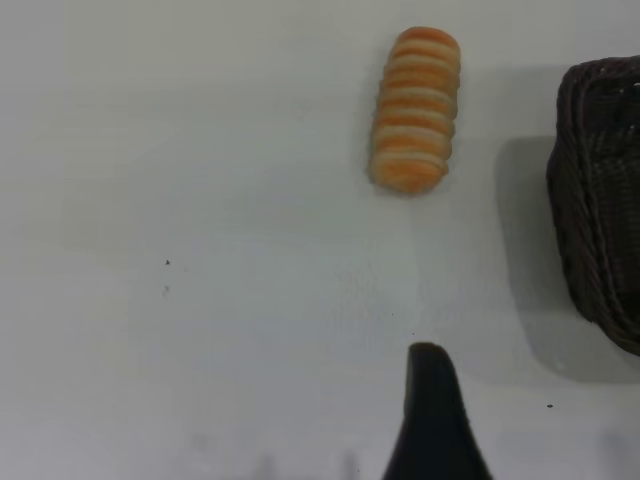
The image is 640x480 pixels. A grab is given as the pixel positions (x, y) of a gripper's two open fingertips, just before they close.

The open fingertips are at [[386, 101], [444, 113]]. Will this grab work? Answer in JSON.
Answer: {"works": false, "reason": "too_narrow"}

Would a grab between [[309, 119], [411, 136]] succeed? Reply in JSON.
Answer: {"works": false, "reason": "finger_hits_object"}

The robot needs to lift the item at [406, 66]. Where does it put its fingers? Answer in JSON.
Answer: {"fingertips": [[363, 111], [465, 127]]}

